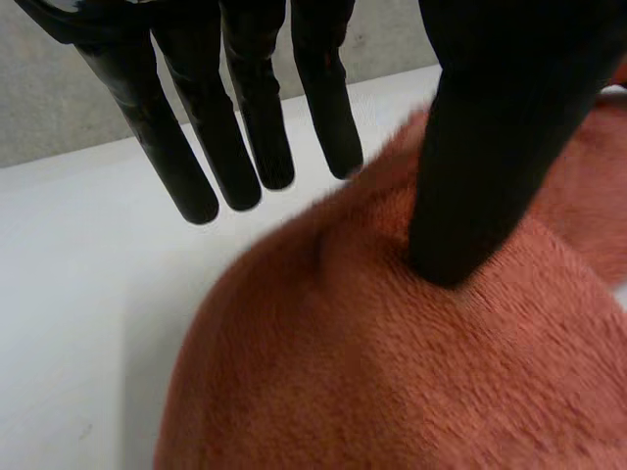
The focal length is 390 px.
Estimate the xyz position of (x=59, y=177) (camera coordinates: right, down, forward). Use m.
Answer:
(-0.313, -0.074, 0.468)

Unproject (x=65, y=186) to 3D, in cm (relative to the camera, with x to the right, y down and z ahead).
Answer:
(-28.2, -5.9, 43.1)

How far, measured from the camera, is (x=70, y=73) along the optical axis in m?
0.55

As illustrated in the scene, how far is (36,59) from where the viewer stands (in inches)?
20.81

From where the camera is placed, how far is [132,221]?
1.061 ft

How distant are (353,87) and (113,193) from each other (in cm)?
47.6

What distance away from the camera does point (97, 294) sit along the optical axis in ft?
0.80

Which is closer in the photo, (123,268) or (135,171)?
(123,268)

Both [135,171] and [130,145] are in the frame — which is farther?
[130,145]

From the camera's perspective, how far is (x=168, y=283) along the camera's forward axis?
0.811ft

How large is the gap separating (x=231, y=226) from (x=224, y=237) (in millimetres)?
15

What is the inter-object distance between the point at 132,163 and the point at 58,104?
0.20 m

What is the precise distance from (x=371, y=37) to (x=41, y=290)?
680mm

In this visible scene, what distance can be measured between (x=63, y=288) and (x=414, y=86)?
23.85 inches

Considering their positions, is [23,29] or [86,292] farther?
[23,29]

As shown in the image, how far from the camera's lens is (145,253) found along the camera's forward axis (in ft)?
0.91

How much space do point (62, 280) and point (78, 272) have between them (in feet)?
0.04

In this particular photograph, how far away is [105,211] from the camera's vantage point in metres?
0.35

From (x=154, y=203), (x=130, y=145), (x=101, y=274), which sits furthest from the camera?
(x=130, y=145)

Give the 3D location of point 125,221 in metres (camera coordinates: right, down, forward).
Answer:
(-0.160, -0.014, 0.325)

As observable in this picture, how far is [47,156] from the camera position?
1.896ft

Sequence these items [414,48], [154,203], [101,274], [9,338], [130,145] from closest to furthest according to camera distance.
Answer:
[9,338] → [101,274] → [154,203] → [130,145] → [414,48]

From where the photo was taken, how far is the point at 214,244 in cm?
28.2
